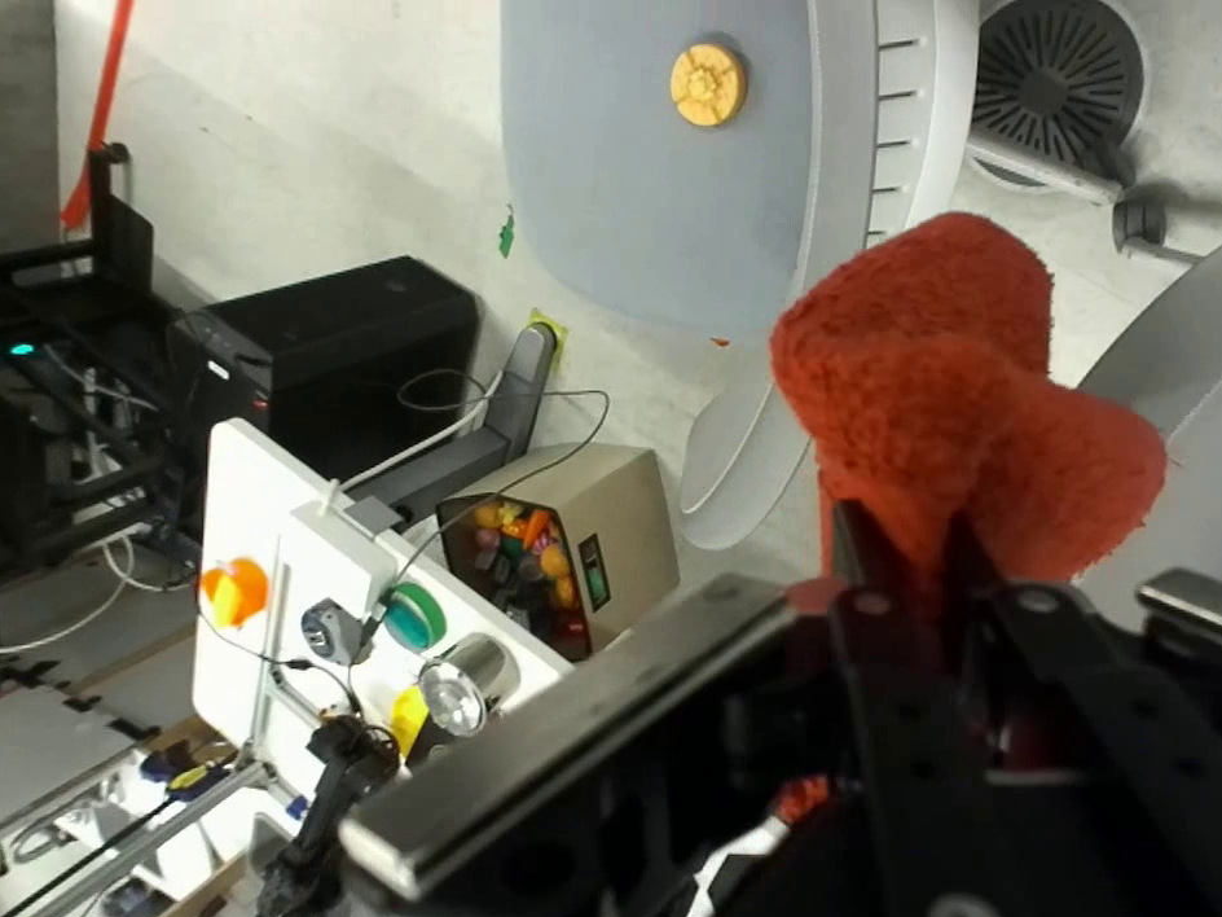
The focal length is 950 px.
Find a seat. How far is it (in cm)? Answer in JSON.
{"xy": [641, 209], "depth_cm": 100.2}
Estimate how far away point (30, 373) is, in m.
2.044
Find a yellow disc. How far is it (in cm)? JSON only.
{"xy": [707, 84], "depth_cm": 89.9}
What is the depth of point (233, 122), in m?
1.905
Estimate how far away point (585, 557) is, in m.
1.542
